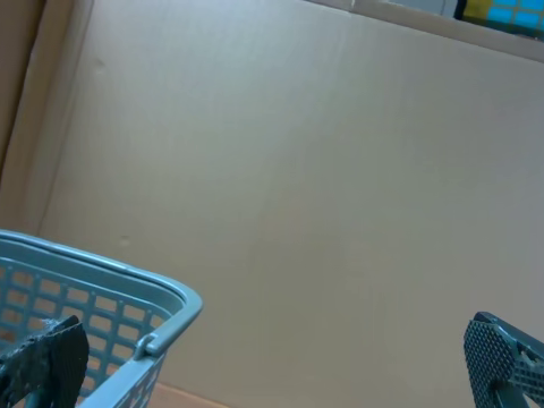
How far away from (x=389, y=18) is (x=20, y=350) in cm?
70.5

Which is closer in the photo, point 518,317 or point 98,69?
point 518,317

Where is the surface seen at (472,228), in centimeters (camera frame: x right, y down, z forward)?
(34.5, 4.2, 62.4)

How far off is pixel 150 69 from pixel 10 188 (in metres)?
0.33

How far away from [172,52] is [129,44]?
87 millimetres

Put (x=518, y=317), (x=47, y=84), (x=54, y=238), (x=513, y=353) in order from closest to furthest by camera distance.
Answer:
(x=513, y=353) → (x=518, y=317) → (x=47, y=84) → (x=54, y=238)

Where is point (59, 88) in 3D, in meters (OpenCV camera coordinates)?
(-0.397, -0.215, 0.689)

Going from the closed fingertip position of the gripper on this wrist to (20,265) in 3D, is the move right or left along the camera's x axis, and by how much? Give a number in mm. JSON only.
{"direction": "left", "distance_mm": 286}

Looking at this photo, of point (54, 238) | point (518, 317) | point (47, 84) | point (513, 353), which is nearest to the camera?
point (513, 353)

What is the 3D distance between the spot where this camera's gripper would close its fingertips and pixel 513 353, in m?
0.05

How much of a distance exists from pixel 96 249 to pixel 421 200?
610 millimetres

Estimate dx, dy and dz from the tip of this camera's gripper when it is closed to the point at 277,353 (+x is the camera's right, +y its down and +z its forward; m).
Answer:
(0.009, 0.240, 0.579)

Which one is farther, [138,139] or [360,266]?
[138,139]

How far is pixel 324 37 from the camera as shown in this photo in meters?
0.65

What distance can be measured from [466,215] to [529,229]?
10.7 cm

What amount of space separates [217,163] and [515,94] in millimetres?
528

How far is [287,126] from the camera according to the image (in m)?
0.66

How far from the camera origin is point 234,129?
0.67 metres

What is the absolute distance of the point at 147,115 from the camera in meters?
0.69

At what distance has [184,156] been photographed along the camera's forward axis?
0.69 metres

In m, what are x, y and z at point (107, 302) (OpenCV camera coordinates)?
(-0.193, 0.115, 0.433)

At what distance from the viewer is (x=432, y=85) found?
62.6cm

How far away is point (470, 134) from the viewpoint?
62.0 centimetres

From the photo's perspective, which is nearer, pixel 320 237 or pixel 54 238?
pixel 320 237

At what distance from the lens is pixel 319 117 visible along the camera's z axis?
25.65 inches

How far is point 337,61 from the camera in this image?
0.65 metres

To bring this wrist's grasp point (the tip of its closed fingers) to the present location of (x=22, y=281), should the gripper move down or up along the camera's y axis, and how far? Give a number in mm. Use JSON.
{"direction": "down", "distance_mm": 57}
